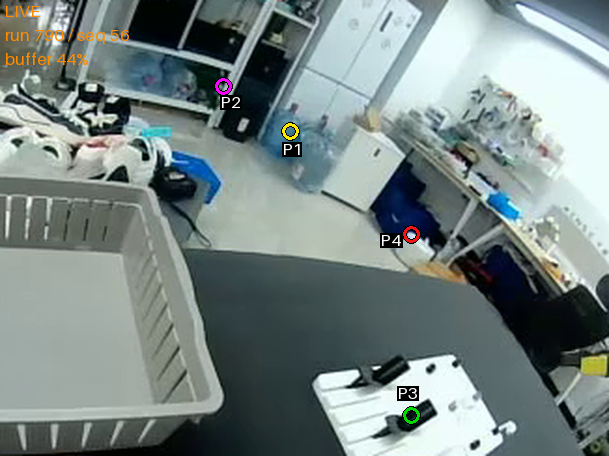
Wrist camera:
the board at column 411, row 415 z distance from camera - 0.36 m.
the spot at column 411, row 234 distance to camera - 2.98 m.
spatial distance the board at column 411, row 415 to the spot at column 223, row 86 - 3.18 m.
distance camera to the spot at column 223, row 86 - 3.13 m.
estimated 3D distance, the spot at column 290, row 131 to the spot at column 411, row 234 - 1.29 m.
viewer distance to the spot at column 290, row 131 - 3.28 m.
